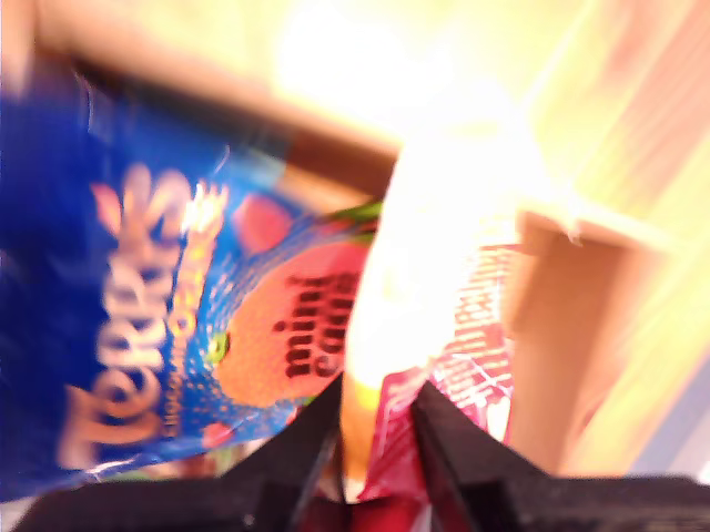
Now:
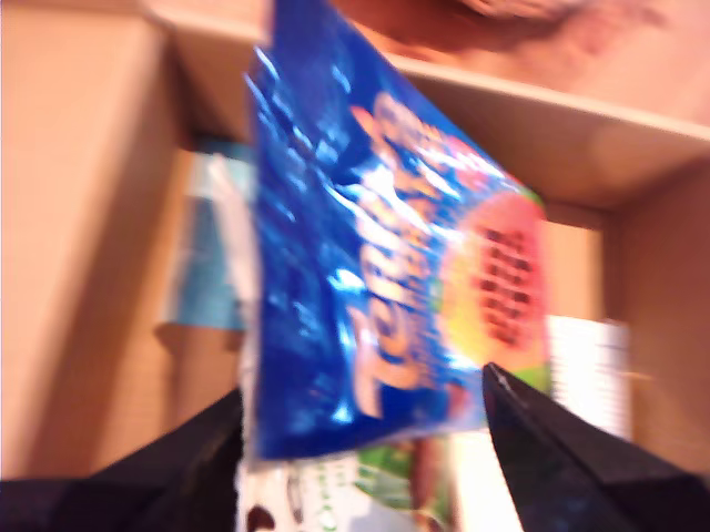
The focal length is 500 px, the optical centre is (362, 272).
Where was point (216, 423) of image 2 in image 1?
on the gripper
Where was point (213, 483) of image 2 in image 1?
on the gripper
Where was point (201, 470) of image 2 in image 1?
on the gripper
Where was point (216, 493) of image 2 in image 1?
on the gripper
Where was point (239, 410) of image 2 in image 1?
on the gripper
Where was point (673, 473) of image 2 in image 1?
on the gripper
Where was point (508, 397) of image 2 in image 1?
on the gripper
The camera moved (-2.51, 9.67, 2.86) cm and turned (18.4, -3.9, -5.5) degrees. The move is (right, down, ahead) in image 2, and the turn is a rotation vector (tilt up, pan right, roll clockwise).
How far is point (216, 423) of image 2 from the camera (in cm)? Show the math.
Same point in image 1: it moves with the camera, so can't triangulate
Depth by eye: about 9.9 cm
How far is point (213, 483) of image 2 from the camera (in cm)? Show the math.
Same point in image 1: it moves with the camera, so can't triangulate
Depth by eye: about 9.2 cm
